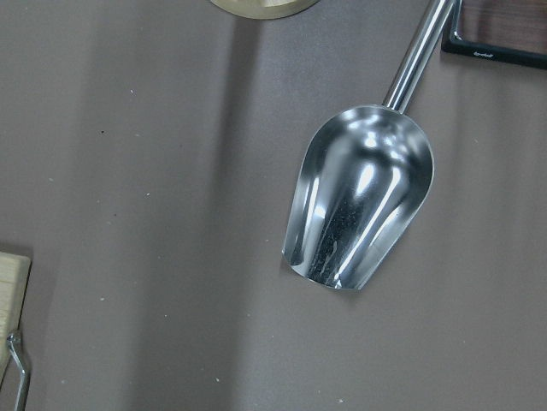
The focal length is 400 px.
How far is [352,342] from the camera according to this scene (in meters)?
0.332

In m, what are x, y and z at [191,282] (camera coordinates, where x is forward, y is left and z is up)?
(0.337, 0.070, -0.066)

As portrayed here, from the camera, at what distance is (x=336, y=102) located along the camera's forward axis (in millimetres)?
347

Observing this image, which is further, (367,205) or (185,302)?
(185,302)

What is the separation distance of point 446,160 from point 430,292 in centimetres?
11.4

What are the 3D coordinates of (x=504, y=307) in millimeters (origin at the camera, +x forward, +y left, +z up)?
(333, -194, -87)

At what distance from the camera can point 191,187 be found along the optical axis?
1.123 ft

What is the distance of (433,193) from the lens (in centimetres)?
34.0

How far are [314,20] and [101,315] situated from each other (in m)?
0.317

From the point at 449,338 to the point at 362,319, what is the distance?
74 millimetres

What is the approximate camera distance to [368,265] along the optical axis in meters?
0.312

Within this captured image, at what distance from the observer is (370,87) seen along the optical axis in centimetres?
34.8

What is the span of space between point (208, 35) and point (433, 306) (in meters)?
0.306

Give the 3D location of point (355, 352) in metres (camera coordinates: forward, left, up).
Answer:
(0.332, -0.068, -0.124)

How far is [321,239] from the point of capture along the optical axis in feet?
1.041

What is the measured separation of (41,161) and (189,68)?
153mm

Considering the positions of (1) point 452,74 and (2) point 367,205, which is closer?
(2) point 367,205

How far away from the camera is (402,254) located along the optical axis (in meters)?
0.337

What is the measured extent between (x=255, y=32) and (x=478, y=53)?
19.5 cm

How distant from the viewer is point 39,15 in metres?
0.354

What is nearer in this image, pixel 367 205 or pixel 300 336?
pixel 367 205
